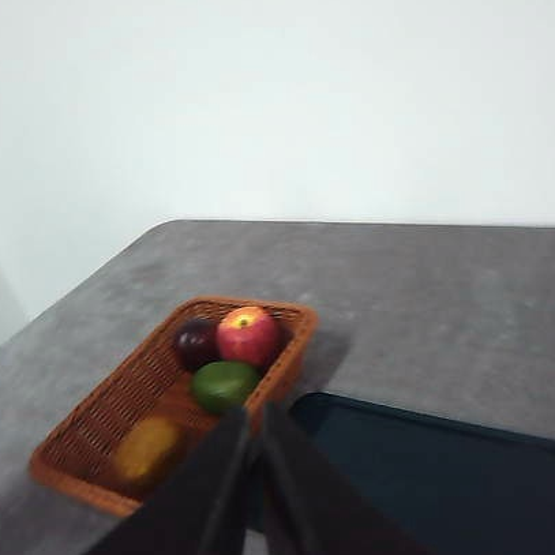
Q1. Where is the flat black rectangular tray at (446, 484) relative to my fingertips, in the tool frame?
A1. 15.8 centimetres right / 26.9 centimetres down / 30.4 centimetres forward

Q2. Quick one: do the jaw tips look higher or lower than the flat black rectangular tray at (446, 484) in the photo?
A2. higher

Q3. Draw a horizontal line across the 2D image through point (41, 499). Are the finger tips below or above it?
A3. above

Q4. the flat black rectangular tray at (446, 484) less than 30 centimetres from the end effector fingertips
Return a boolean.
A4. false

